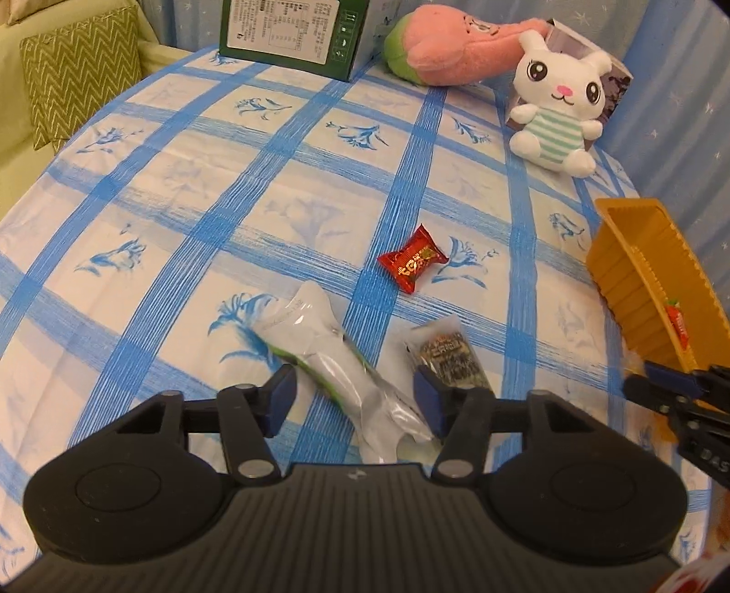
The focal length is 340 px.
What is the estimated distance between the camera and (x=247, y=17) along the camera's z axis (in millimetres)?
326

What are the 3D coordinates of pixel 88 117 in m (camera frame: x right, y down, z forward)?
(-0.788, -0.505, 0.670)

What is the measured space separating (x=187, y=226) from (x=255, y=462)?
20.5 cm

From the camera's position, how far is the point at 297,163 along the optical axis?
276 mm

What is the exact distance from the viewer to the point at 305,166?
0.904ft

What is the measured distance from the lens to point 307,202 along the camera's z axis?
0.255 metres

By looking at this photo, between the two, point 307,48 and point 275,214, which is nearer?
point 275,214

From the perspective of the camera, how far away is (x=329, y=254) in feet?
0.767

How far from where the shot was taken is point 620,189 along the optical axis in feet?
1.455

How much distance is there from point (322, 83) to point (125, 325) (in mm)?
355

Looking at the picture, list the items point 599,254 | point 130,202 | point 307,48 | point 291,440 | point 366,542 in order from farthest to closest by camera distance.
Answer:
point 307,48 > point 599,254 > point 130,202 > point 291,440 > point 366,542

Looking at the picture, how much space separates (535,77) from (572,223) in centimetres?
18.3

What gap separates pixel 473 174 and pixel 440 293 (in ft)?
0.532

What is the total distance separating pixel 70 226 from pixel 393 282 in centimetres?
26.0

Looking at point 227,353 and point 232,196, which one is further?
point 232,196

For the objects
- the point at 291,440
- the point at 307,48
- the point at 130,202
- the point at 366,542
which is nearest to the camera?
the point at 366,542

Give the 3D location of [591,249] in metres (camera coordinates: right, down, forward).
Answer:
(0.232, -0.039, 0.277)

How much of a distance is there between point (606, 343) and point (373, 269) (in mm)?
228

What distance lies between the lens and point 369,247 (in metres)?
0.245

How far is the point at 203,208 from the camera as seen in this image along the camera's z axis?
0.231m

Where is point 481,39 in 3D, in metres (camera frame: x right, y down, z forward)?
(0.174, -0.347, 0.358)

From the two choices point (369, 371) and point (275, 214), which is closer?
point (369, 371)

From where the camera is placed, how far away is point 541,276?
0.888 feet
